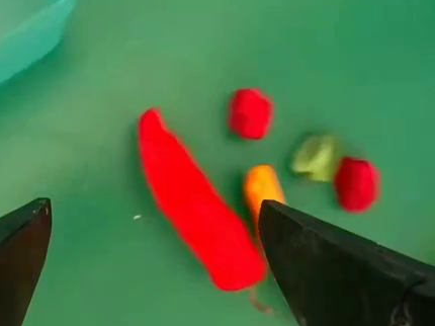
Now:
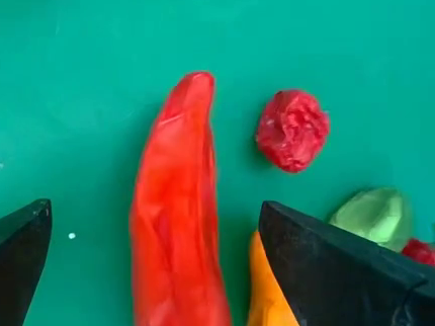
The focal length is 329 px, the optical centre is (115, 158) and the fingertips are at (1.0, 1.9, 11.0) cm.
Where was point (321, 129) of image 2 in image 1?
[269, 110]
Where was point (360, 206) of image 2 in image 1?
[306, 146]
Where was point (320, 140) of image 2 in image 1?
[271, 116]
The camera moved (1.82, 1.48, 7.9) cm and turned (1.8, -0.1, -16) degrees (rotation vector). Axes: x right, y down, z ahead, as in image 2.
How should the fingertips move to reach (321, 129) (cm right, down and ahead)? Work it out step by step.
In image 1: (269, 110)
Lens distortion: small
With the camera's turn undone = (269, 110) rotated by (-1.8, 0.1, 16) degrees = (275, 165)
Disparity in x = 275 - 321 = -46 px
Pixels from centre = 275 - 115 = 160 px
Depth = (focal length * move right - pixels from centre * move ahead) / disparity = (329 * 1.82 - 160 * 7.9) / (-46) = (598.78 - 1264) / (-46) = -665.22 / (-46) = 14.5 cm
Right of the camera = (x - centre x) * depth / focal length = (321 - 115) * 14.5 / 329 = 9.1 cm
Down from the camera = (y - centre y) * depth / focal length = (129 - 158) * 14.5 / 329 = -1.3 cm
From the fingertips = (right, down, depth) - fingertips = (9.1, -1.3, 14.5) - (1.0, 1.9, 11.0) = (8.1, -3.2, 3.5) cm
If I closed now, would that point be between the fingertips? no
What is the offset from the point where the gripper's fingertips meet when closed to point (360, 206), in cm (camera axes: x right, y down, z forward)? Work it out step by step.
In image 1: (306, 146)
Lens distortion: small
With the camera's turn undone = (306, 146) rotated by (-1.8, 0.1, 16) degrees = (302, 210)
Disparity in x = 302 - 360 = -58 px
Pixels from centre = 302 - 115 = 187 px
Depth = (focal length * move right - pixels from centre * move ahead) / disparity = (329 * 1.82 - 187 * 7.9) / (-58) = (598.78 - 1477.3) / (-58) = -878.52 / (-58) = 15.1 cm
Right of the camera: about 11.4 cm
Down from the camera: about 2.2 cm
From the fingertips = (right, down, depth) - fingertips = (11.4, 2.2, 15.1) - (1.0, 1.9, 11.0) = (10.4, 0.3, 4.1) cm
If I closed now, would that point be between the fingertips? no
